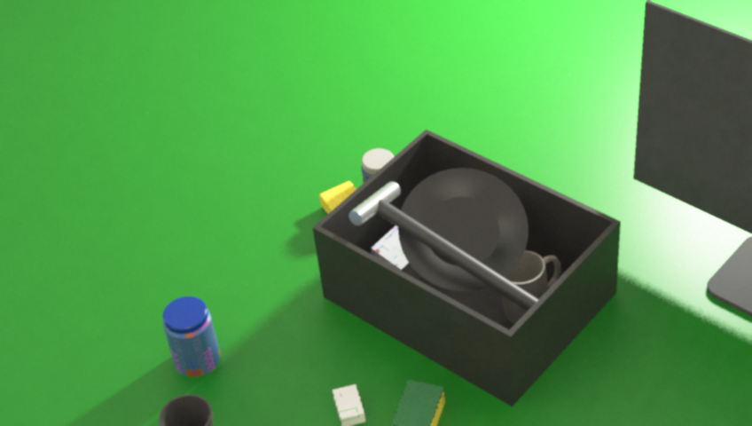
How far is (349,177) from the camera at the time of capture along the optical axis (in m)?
2.559

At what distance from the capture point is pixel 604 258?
2.190 meters

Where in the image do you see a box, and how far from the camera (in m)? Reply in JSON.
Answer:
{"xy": [348, 406], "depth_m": 2.141}

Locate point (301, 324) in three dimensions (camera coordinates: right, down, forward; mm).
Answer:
(-127, 189, 2304)

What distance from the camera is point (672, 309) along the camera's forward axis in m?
2.261

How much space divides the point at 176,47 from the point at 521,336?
3.919 ft

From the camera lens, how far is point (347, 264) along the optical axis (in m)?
2.224

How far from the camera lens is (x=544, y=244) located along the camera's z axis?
2.336m

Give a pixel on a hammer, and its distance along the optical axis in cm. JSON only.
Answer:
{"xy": [437, 243], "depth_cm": 218.5}

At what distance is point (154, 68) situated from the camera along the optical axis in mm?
2854

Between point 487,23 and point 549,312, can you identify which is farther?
point 487,23

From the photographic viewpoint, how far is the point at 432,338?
7.157 ft

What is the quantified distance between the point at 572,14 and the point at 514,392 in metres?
1.041

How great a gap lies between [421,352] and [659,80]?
0.585m

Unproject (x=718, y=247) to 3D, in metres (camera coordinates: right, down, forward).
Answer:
(0.594, 0.059, 2.354)

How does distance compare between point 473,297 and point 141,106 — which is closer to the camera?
point 473,297

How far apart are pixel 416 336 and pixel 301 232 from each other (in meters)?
0.363

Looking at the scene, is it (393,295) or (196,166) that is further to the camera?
(196,166)

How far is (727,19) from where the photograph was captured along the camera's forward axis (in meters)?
2.814
